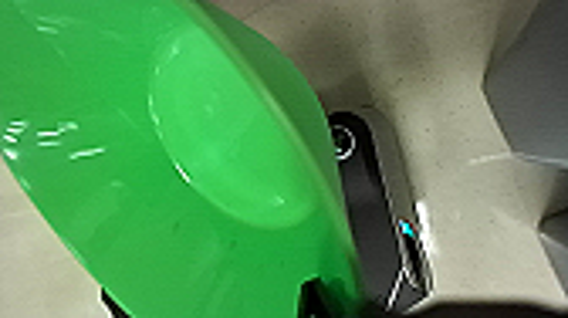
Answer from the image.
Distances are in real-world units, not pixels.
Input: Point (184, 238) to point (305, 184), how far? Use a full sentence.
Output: Taking depth into account, point (184, 238) and point (305, 184) are 8.9 cm apart.
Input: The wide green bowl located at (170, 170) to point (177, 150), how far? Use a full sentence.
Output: Taking depth into account, the wide green bowl located at (170, 170) and point (177, 150) are 1.5 cm apart.
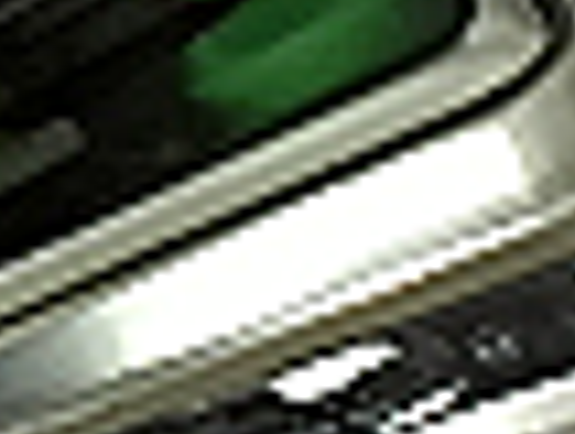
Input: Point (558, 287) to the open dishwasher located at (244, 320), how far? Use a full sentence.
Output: Taking depth into account, point (558, 287) and the open dishwasher located at (244, 320) are 8.5 cm apart.
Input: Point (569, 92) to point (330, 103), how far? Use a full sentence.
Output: Taking depth into account, point (569, 92) and point (330, 103) are 6.6 cm apart.
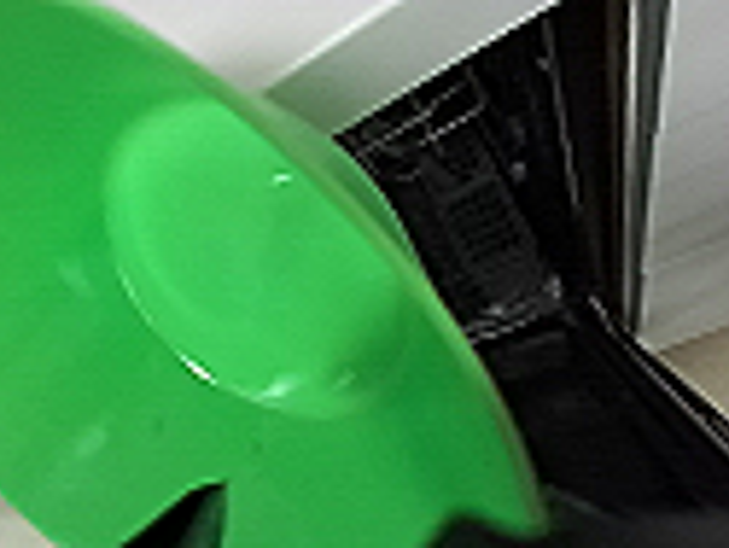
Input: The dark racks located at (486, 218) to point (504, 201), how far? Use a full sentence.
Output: Taking depth into account, the dark racks located at (486, 218) and point (504, 201) are 2.8 cm apart.
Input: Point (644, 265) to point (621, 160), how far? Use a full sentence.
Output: Taking depth into account, point (644, 265) and point (621, 160) are 19.3 cm apart.
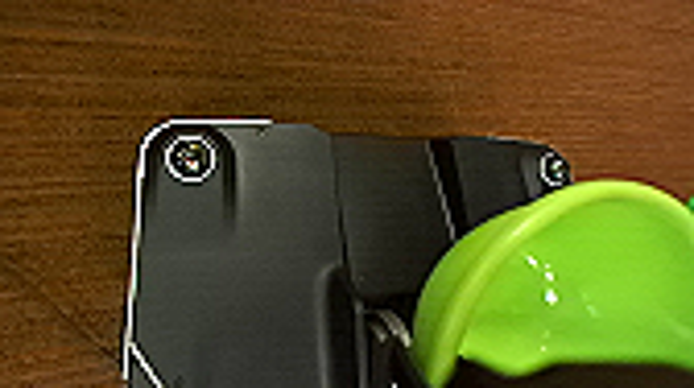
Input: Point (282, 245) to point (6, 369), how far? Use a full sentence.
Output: Taking depth into account, point (282, 245) and point (6, 369) are 52.7 cm apart.
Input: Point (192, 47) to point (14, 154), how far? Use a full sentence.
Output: Taking depth into account, point (192, 47) and point (14, 154) are 35.8 cm apart.
